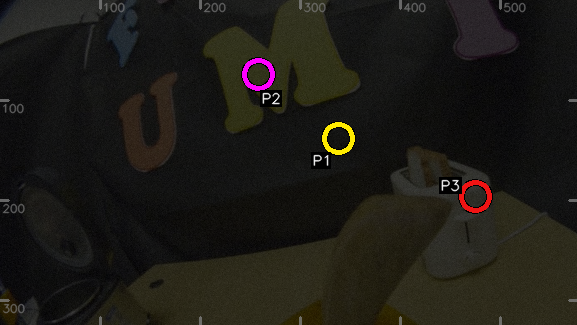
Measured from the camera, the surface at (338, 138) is 59.1 centimetres away.
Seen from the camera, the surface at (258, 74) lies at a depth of 64.0 centimetres.
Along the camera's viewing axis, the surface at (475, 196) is 29.9 centimetres out.
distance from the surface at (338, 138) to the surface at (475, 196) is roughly 34.0 centimetres
